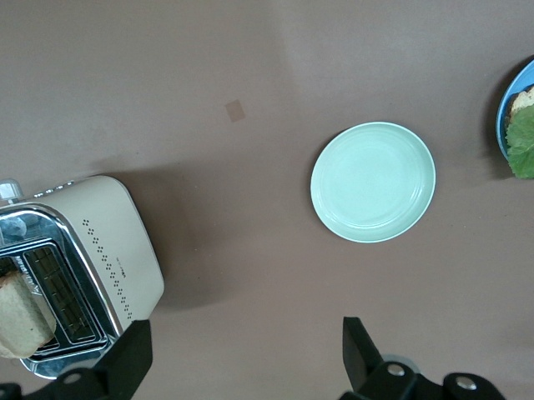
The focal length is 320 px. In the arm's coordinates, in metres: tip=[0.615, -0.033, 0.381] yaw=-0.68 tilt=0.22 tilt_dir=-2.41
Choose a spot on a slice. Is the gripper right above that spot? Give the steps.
Slice: pixel (27, 322)
Where the gripper would land: (271, 169)
Error right in the image ≈ -0.306 m
Error up in the image ≈ -0.153 m
Image right, in the arm's axes = (cos(yaw), sin(yaw)) = (cos(-0.68), sin(-0.68)) = (0.778, -0.629)
Image up, in the arm's axes = (-sin(yaw), cos(yaw)) = (0.629, 0.778)
Move = error right · image right + error up · image up = -0.306 · (0.778, -0.629) + (-0.153) · (0.629, 0.778) = (-0.334, 0.073) m
Target = tip + move = (0.615, -0.033) + (-0.334, 0.073) = (0.281, 0.040) m
Length of the move = √((-0.334)² + 0.073²) = 0.342 m
Lined up (within 0.02 m)? 0.342 ≥ 0.02, so no
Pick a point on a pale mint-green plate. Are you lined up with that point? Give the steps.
Pale mint-green plate: pixel (373, 177)
Where the gripper would land: (271, 169)
Error right in the image ≈ 0.166 m
Error up in the image ≈ -0.013 m
Image right, in the arm's axes = (cos(yaw), sin(yaw)) = (cos(-0.68), sin(-0.68)) = (0.778, -0.629)
Image up, in the arm's axes = (-sin(yaw), cos(yaw)) = (0.629, 0.778)
Move = error right · image right + error up · image up = 0.166 · (0.778, -0.629) + (-0.013) · (0.629, 0.778) = (0.121, -0.115) m
Target = tip + move = (0.615, -0.033) + (0.121, -0.115) = (0.736, -0.148) m
Length of the move = √(0.121² + (-0.115)²) = 0.167 m
Lined up (within 0.02 m)? 0.167 ≥ 0.02, so no
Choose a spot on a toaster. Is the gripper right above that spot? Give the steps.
Toaster: pixel (77, 242)
Where the gripper would land: (271, 169)
Error right in the image ≈ -0.230 m
Error up in the image ≈ -0.050 m
Image right, in the arm's axes = (cos(yaw), sin(yaw)) = (cos(-0.68), sin(-0.68)) = (0.778, -0.629)
Image up, in the arm's axes = (-sin(yaw), cos(yaw)) = (0.629, 0.778)
Move = error right · image right + error up · image up = -0.230 · (0.778, -0.629) + (-0.050) · (0.629, 0.778) = (-0.210, 0.106) m
Target = tip + move = (0.615, -0.033) + (-0.210, 0.106) = (0.405, 0.073) m
Length of the move = √((-0.210)² + 0.106²) = 0.235 m
Lined up (within 0.02 m)? 0.235 ≥ 0.02, so no
